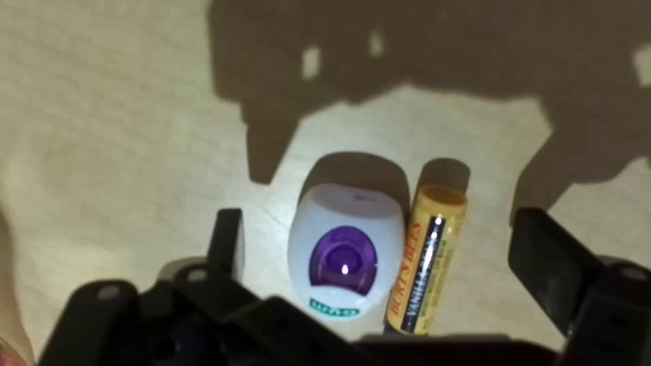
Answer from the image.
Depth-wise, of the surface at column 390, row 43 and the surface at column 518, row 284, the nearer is the surface at column 390, row 43.
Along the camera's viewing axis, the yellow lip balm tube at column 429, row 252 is 16 cm out.
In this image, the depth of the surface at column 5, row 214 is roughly 19 cm.
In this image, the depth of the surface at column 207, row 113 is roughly 17 cm.
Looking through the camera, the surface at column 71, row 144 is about 18 cm away.
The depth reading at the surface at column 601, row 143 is 16 cm.
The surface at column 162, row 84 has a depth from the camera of 16 cm.
